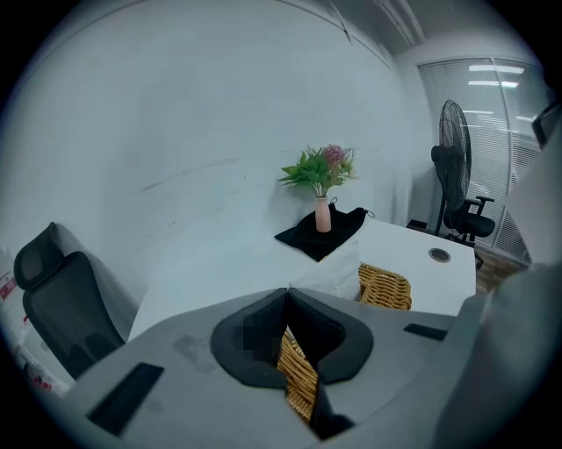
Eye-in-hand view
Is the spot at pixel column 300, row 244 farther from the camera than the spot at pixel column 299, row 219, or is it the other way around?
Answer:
spot at pixel column 299, row 219
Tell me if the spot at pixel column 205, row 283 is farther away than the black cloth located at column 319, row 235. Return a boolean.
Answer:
false
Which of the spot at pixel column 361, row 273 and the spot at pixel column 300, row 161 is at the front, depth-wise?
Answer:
spot at pixel column 361, row 273
